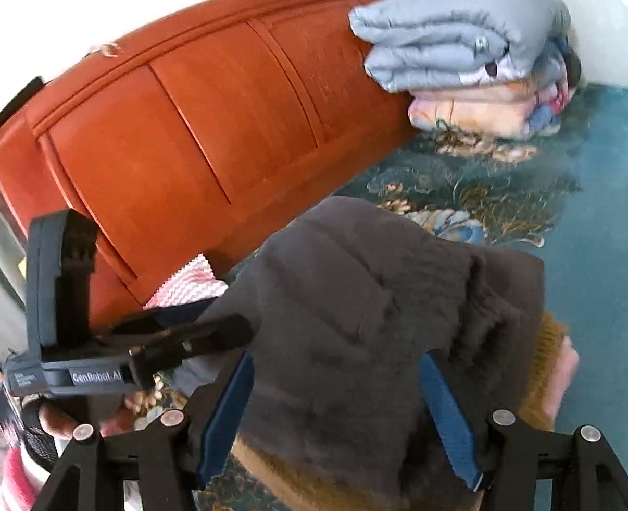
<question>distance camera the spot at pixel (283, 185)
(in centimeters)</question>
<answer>75.0 cm</answer>
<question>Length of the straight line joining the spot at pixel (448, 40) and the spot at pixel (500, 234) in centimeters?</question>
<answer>46.7 cm</answer>
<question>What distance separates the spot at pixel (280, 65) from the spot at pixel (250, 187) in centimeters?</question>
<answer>31.0 cm</answer>
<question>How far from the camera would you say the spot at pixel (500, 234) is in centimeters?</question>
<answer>42.4 cm</answer>
